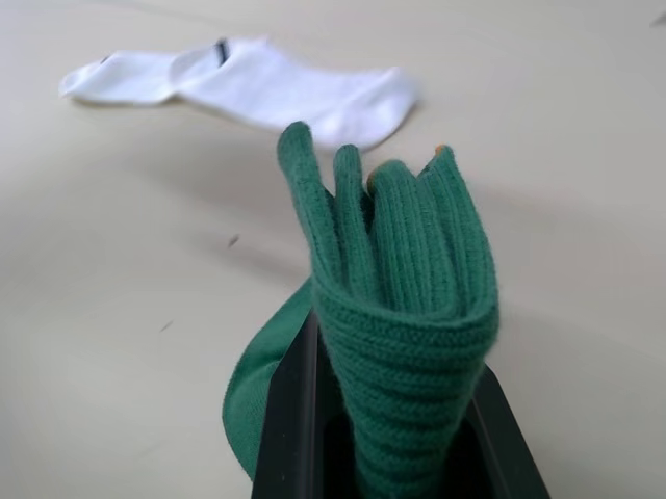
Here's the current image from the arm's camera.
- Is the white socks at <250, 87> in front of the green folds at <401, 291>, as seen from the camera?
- No.
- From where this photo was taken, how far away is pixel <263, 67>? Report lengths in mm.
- Roughly 338 mm.
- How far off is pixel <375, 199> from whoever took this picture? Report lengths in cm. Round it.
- Roughly 7 cm.
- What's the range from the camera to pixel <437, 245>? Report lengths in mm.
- Roughly 64 mm.
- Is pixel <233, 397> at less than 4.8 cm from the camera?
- No.
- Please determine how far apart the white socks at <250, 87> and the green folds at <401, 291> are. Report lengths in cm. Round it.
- Roughly 31 cm.
